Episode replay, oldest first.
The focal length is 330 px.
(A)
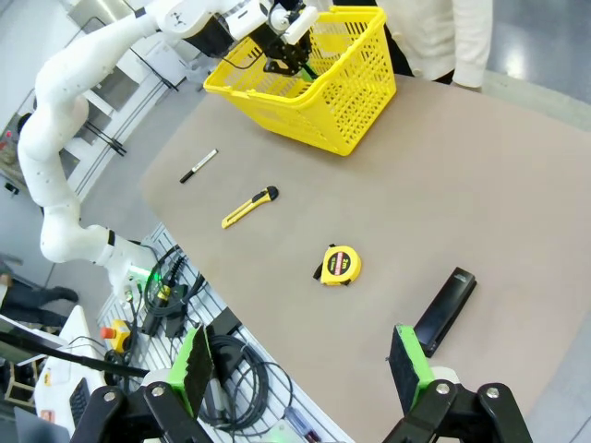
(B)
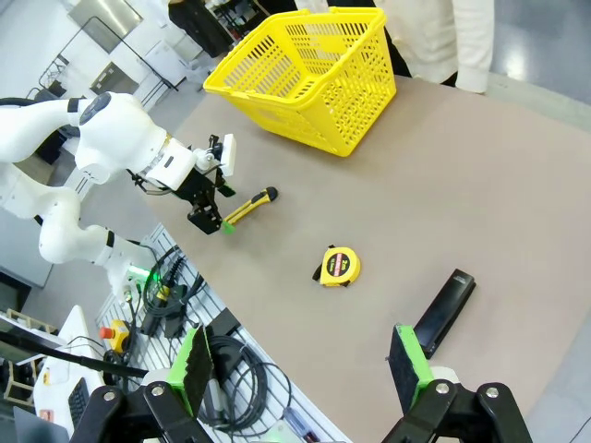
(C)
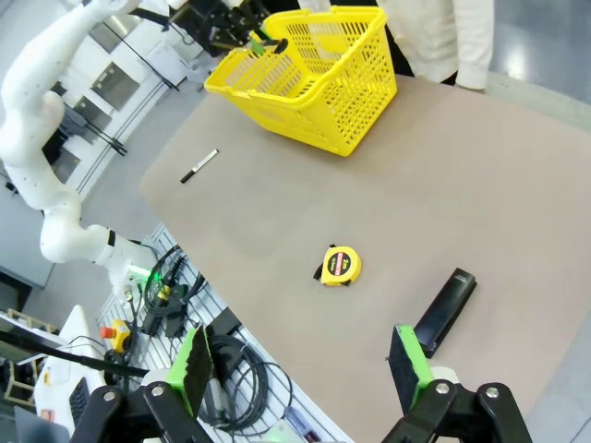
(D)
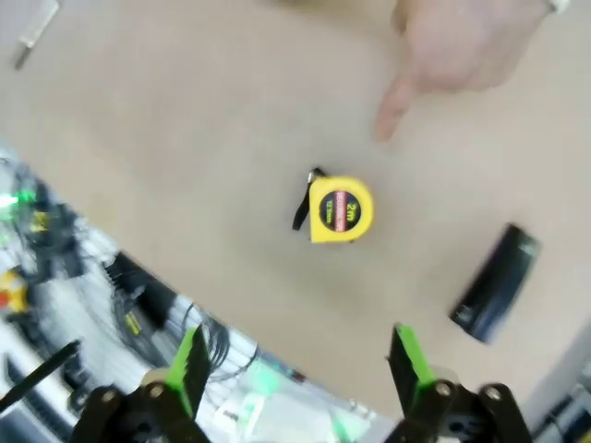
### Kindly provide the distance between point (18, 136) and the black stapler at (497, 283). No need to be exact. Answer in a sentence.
From point (18, 136) to the black stapler at (497, 283) it is 67 cm.

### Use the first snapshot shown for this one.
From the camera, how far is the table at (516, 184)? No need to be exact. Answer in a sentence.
The camera is separated from the table at (516, 184) by 42 cm.

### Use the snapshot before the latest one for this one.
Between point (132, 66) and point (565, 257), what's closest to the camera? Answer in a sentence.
In the depth comparison of point (132, 66) and point (565, 257), the closer one is point (565, 257).

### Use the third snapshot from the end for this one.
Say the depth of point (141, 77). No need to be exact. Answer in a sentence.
In camera coordinates, point (141, 77) has a depth of 382 cm.

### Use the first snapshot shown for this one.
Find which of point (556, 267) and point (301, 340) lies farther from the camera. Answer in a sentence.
Of the pair point (556, 267) and point (301, 340), the one farther out is point (301, 340).

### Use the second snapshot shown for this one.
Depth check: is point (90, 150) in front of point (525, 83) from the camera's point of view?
Yes.

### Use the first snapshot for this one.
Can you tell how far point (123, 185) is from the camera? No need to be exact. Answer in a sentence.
Measured from the camera, point (123, 185) is 343 cm away.

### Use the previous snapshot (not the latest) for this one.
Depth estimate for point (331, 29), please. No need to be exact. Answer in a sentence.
The camera is separated from point (331, 29) by 60 cm.

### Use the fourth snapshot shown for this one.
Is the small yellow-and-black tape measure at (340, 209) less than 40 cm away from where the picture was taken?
Yes.

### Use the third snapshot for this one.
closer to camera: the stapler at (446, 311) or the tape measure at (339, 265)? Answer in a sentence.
Of the stapler at (446, 311) and the tape measure at (339, 265), the one in front from the camera's view is the stapler.

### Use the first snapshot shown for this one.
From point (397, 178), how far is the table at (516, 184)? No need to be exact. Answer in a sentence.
As the crow flies, point (397, 178) to the table at (516, 184) is 20 cm.

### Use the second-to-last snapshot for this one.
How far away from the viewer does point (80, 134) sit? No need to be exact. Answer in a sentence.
The distance between the lens and point (80, 134) is 363 cm.

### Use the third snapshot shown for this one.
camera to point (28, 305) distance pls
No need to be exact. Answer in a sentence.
The range from the camera to point (28, 305) is 398 cm.

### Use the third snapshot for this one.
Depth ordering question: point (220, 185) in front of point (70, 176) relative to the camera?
Yes.

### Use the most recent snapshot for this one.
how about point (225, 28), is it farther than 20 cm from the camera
Yes.

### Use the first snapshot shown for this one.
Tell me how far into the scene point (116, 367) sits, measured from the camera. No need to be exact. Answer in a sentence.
The range from the camera to point (116, 367) is 64 cm.

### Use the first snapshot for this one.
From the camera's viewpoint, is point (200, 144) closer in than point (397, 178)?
No.

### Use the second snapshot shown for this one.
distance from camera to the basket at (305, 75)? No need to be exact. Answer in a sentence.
The camera sees the basket at (305, 75) at a depth of 79 cm.

